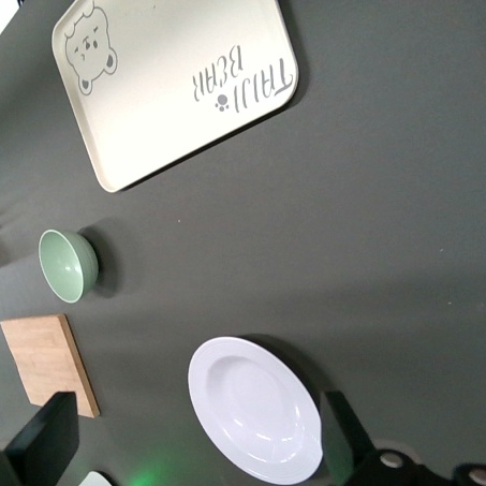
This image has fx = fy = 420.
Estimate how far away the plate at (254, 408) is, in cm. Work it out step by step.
Physical span ≈ 21.5 cm
Opposite edges: (196, 351), (315, 470)
Span in the image = √((315 − 196)² + (470 − 351)²) = 168 px
Depth = focal length × physical span ÷ span in the image = 420 × 21.5 ÷ 168 = 53.8 cm
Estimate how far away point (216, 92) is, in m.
0.492
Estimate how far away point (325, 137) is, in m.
0.427
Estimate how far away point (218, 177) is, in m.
0.528
